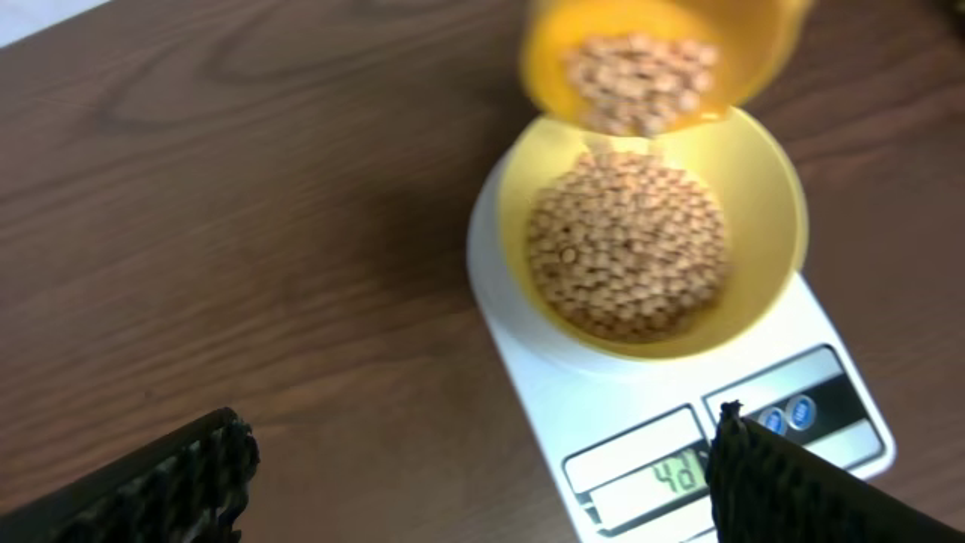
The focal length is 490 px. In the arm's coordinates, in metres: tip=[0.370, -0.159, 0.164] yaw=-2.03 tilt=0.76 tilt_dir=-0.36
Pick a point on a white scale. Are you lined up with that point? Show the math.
White scale: at (621, 414)
Spot straight below the gripper: (513, 432)
Offset right in the picture ≈ 0.052 m
Offset up in the picture ≈ 0.009 m
Picture right, in the arm's axes = (cos(yaw), sin(yaw)) = (cos(-2.03), sin(-2.03)) = (-0.443, -0.896)
Picture up, in the arm's axes = (-sin(yaw), cos(yaw)) = (0.896, -0.443)
Move = offset right × picture right + offset up × picture up = 0.052 × (-0.443, -0.896) + 0.009 × (0.896, -0.443) = (-0.015, -0.051) m
New position = tip + move = (0.370, -0.159) + (-0.015, -0.051) = (0.355, -0.210) m
Length of the move = √((-0.015)² + (-0.051)²) = 0.053 m
Lined up (within 0.02 m)? 0.053 ≥ 0.02, so no
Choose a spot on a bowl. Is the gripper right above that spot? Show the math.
Bowl: at (729, 151)
Spot straight below the gripper: (513, 432)
Offset right in the picture ≈ 0.098 m
Offset up in the picture ≈ 0.119 m
Picture right, in the arm's axes = (cos(yaw), sin(yaw)) = (cos(-2.03), sin(-2.03)) = (-0.443, -0.896)
Picture up, in the arm's axes = (-sin(yaw), cos(yaw)) = (0.896, -0.443)
Move = offset right × picture right + offset up × picture up = 0.098 × (-0.443, -0.896) + 0.119 × (0.896, -0.443) = (0.063, -0.141) m
New position = tip + move = (0.370, -0.159) + (0.063, -0.141) = (0.433, -0.300) m
Length of the move = √(0.063² + (-0.141)²) = 0.154 m
Lined up (within 0.02 m)? 0.154 ≥ 0.02, so no
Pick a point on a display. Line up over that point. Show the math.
Display: at (665, 481)
Spot straight below the gripper: (513, 432)
Offset right in the picture ≈ 0.072 m
Offset up in the picture ≈ -0.021 m
Picture right, in the arm's axes = (cos(yaw), sin(yaw)) = (cos(-2.03), sin(-2.03)) = (-0.443, -0.896)
Picture up, in the arm's axes = (-sin(yaw), cos(yaw)) = (0.896, -0.443)
Move = offset right × picture right + offset up × picture up = 0.072 × (-0.443, -0.896) + (-0.021) × (0.896, -0.443) = (-0.051, -0.055) m
New position = tip + move = (0.370, -0.159) + (-0.051, -0.055) = (0.319, -0.214) m
Length of the move = √((-0.051)² + (-0.055)²) = 0.075 m
Lined up before moving (within 0.02 m)? 0.075 ≥ 0.02, so no
